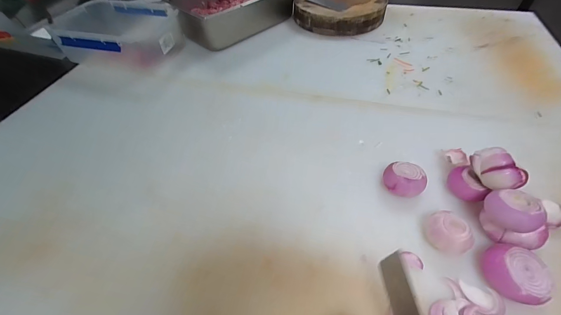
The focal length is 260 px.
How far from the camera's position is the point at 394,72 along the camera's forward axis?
89.7cm

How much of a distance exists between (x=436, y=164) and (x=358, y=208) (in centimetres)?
22.8

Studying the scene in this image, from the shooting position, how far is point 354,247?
20.86 inches

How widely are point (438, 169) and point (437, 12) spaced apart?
0.893 meters

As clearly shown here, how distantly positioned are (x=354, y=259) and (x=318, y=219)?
0.352 feet

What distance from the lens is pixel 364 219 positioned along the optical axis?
58.0cm

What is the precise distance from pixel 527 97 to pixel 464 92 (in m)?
0.170

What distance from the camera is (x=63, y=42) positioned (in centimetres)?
90.6

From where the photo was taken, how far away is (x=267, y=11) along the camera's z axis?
1.078m

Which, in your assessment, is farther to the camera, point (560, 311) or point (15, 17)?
point (15, 17)

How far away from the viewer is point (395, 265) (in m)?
0.392

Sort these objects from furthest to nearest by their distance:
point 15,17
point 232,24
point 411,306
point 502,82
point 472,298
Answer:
point 15,17 → point 232,24 → point 502,82 → point 472,298 → point 411,306

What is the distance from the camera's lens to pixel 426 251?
51.1cm

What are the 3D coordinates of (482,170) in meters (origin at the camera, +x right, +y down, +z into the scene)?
(0.411, 0.026, 0.530)

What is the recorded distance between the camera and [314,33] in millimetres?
1095

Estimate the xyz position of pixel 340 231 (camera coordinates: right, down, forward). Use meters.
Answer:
(0.127, 0.157, 0.555)

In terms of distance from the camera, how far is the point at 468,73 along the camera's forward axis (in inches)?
33.62

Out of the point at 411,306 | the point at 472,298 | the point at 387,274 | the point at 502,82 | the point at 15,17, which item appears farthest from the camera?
the point at 15,17

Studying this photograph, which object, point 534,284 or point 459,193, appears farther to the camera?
point 459,193

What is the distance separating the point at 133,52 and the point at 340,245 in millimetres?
895

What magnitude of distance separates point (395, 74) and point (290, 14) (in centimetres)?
58.5

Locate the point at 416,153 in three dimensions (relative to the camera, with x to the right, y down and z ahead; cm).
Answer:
(35.1, -1.1, 67.2)

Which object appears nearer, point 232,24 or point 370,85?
point 370,85
